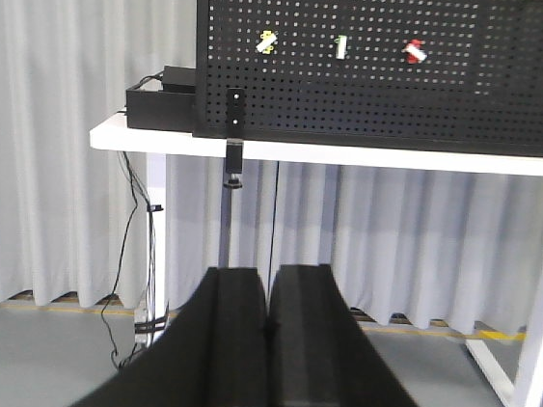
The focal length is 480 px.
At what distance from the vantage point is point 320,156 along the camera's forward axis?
0.84m

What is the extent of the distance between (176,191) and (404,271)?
86.8 centimetres

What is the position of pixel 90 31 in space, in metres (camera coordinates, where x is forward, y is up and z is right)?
(1.448, 0.533, -0.561)

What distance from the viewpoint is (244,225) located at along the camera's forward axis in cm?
164.3

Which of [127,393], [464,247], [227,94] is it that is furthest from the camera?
[464,247]

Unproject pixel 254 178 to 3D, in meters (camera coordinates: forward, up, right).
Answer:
(1.585, 0.082, -0.058)

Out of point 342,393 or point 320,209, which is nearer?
point 342,393

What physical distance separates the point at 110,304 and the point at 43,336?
0.25m

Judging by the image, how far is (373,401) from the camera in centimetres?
7.3

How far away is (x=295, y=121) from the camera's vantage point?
2.781ft

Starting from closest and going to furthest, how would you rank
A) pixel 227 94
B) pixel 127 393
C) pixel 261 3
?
pixel 127 393 < pixel 261 3 < pixel 227 94

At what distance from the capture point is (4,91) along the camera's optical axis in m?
1.52

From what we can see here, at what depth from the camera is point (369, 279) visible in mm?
1754

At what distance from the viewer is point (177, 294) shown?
1759 mm

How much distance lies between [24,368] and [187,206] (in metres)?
0.69

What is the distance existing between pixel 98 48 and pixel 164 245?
734 millimetres

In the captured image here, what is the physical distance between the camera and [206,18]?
2.560 feet

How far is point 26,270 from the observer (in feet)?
5.77

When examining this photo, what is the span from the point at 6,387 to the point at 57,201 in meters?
0.59

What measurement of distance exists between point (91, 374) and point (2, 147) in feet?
2.60

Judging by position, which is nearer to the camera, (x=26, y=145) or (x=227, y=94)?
(x=227, y=94)

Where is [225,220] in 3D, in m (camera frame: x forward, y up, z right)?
(1.622, -0.057, -0.158)
